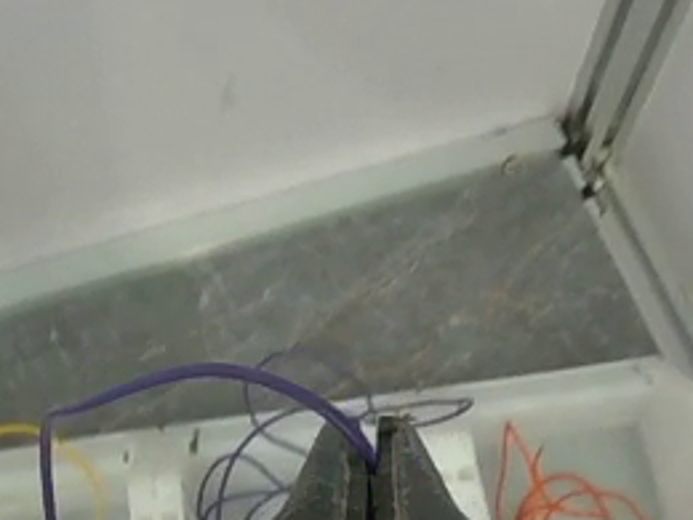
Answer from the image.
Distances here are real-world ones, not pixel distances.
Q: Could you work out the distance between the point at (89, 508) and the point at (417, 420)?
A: About 15.8 cm.
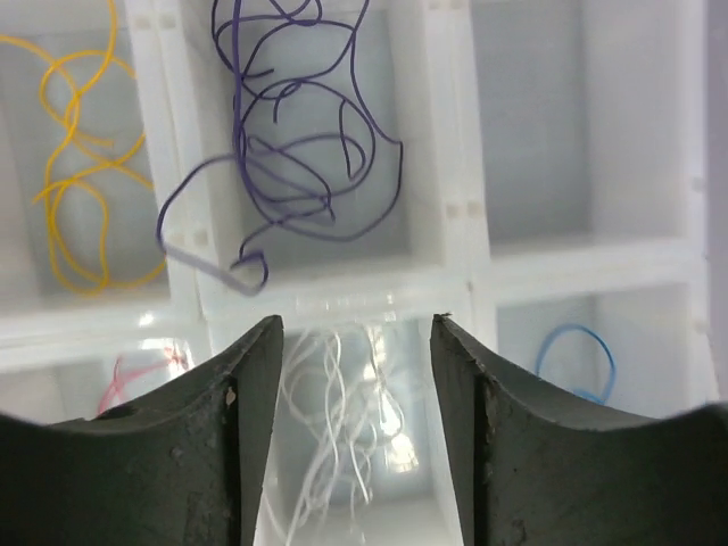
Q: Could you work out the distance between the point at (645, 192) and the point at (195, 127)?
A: About 23.2 cm.
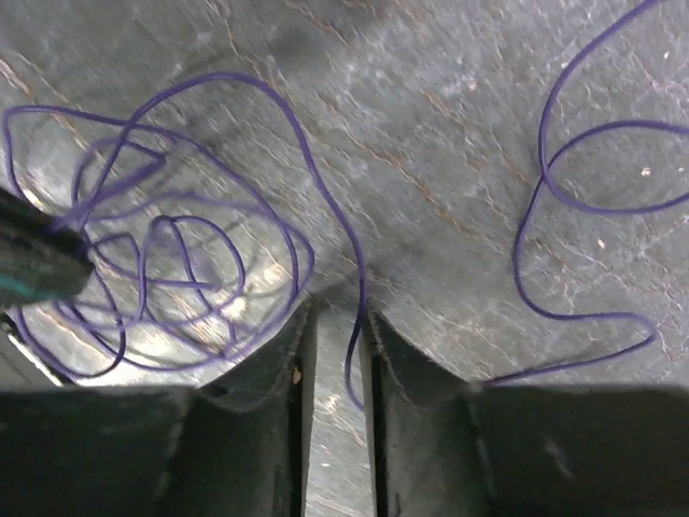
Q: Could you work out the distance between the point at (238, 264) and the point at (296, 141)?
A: About 4.7 cm.
